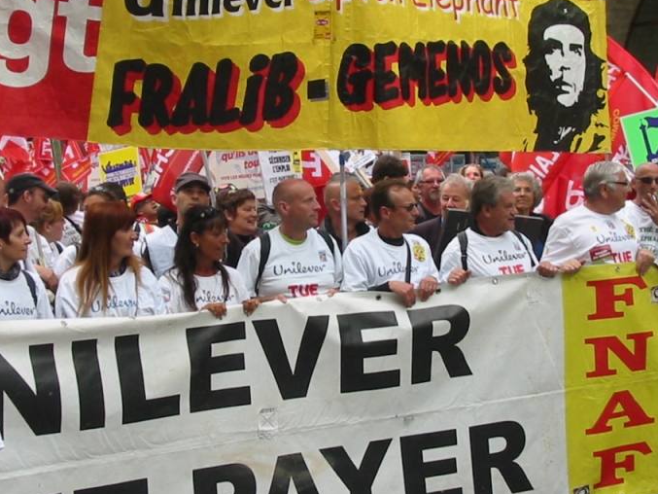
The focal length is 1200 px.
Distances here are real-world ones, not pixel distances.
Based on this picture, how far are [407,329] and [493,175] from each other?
4.24 ft

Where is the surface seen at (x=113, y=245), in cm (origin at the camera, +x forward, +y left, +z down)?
(562, 102, -1)

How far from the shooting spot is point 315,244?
639 centimetres

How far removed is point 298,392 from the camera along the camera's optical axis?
565cm

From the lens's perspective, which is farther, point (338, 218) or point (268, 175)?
point (268, 175)

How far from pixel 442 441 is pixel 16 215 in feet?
7.77

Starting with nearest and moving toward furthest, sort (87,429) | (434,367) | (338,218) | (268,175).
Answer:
(87,429), (434,367), (338,218), (268,175)

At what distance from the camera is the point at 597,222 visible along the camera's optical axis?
6.92 meters

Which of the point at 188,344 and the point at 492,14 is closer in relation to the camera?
the point at 188,344

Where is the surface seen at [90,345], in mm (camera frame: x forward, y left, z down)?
(5161, 1031, 427)

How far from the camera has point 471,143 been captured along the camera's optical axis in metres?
6.74

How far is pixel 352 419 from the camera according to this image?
5785 millimetres

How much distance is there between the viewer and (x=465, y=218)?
8.05 meters

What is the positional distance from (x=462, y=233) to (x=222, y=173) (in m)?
4.06

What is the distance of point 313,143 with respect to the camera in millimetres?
6191

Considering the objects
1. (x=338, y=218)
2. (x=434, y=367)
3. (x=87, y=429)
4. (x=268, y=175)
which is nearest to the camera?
(x=87, y=429)

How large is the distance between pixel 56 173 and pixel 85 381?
5501 millimetres

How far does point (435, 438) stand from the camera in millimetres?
6007

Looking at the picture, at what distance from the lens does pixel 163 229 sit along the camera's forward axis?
764 centimetres

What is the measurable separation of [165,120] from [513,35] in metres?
2.27

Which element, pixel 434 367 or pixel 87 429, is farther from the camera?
pixel 434 367

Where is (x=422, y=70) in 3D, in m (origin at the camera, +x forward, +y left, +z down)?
(6.58, -0.51, -0.97)

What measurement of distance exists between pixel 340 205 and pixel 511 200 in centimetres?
113
